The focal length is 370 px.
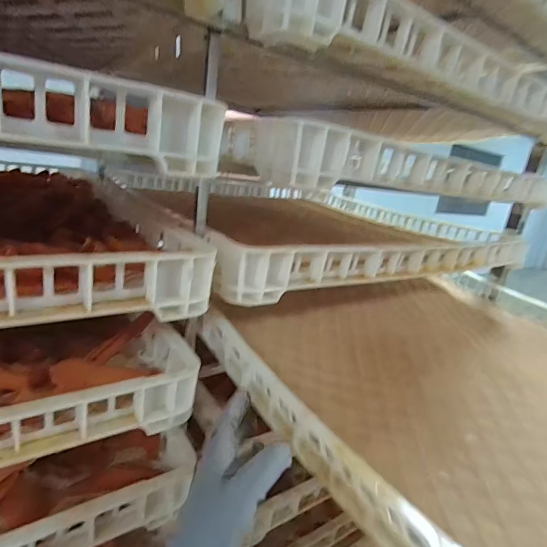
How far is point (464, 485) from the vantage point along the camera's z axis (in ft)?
1.204

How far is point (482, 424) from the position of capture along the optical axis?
43.7cm

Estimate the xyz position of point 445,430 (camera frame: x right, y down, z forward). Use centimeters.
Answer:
(20.2, 18.5, 43.0)

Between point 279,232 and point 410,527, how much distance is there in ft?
1.682

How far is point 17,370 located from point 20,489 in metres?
0.127

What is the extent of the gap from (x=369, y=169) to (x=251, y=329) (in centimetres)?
26.5

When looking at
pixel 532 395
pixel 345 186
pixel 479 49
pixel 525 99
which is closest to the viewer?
pixel 479 49

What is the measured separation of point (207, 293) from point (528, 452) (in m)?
0.386

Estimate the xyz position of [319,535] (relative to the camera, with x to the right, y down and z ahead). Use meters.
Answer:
(0.077, 0.438, 0.612)

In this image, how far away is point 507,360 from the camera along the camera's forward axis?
0.577m

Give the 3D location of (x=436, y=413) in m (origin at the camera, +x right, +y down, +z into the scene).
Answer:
(0.202, 0.174, 0.454)

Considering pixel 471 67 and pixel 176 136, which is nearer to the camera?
pixel 176 136

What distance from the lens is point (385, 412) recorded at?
1.461 feet

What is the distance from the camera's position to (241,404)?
35.8 cm

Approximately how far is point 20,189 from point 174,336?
1.313ft

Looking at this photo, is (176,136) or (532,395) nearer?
(176,136)

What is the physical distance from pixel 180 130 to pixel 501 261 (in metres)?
0.652

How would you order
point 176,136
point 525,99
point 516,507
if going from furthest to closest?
point 525,99
point 516,507
point 176,136

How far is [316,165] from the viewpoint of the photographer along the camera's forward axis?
34.7 centimetres

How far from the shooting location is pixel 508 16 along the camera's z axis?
0.499m

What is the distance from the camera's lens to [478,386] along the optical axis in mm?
497

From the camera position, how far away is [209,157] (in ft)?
1.010

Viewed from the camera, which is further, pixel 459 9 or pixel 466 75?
pixel 459 9
